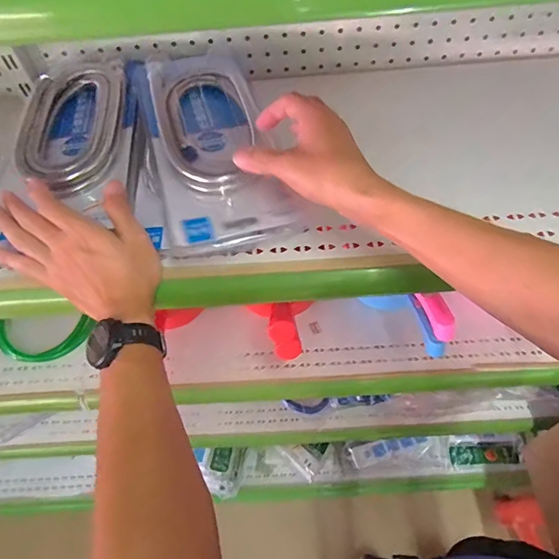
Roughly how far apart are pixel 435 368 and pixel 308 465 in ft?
2.213

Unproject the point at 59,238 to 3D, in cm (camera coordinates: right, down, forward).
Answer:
(-20.3, -3.8, 40.9)

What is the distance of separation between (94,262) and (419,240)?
0.278 metres

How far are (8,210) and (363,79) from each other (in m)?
0.497

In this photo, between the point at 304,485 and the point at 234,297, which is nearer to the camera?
the point at 234,297

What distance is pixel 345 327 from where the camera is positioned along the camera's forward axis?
0.750 metres

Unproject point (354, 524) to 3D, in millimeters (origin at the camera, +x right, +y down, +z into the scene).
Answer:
(221, 721, 1302)

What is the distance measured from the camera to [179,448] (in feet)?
1.100

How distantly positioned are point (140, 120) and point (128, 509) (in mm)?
412

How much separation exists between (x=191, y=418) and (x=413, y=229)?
777mm

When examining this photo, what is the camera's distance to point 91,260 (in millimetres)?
393

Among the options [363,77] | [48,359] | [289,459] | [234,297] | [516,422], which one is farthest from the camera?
[289,459]

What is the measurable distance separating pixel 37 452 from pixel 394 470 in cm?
93.5

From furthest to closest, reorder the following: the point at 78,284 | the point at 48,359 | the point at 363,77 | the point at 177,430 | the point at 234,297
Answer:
the point at 48,359
the point at 363,77
the point at 234,297
the point at 78,284
the point at 177,430

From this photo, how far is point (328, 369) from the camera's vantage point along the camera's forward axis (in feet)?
2.358

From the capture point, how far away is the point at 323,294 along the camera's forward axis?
1.545 feet

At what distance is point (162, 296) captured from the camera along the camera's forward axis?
0.446 metres

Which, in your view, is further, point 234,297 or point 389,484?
point 389,484

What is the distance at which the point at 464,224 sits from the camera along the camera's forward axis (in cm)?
33.6

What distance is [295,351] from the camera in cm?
60.0

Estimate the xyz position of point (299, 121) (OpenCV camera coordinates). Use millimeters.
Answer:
(17, -139, 387)

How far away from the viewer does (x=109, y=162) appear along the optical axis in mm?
491

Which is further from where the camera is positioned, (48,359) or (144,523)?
(48,359)
